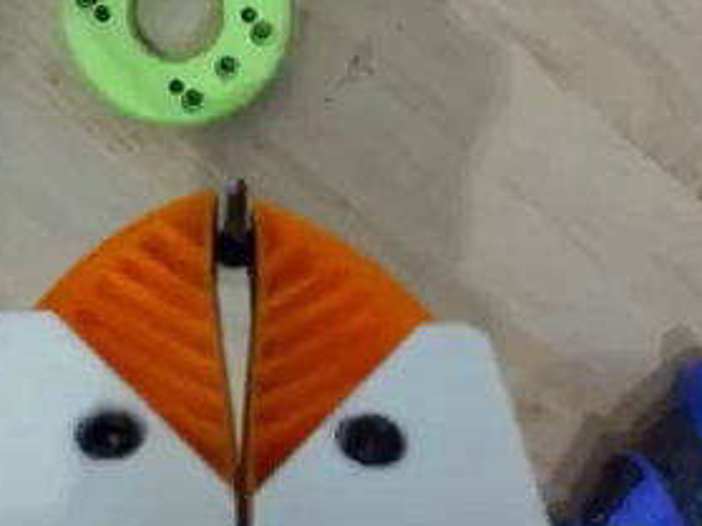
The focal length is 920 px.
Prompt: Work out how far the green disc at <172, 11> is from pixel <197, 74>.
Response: 3.0 cm.

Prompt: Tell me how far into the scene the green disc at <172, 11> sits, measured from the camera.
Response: 35.7 cm.

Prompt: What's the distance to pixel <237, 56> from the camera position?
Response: 35.0 cm.

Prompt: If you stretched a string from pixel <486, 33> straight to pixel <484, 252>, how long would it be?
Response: 9.4 cm.

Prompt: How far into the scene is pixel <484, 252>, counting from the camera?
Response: 41.0 cm.

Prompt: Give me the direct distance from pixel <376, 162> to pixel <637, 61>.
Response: 11.2 cm.

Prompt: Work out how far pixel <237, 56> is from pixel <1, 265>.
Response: 14.2 cm.

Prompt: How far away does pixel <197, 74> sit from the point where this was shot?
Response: 35.0 cm.

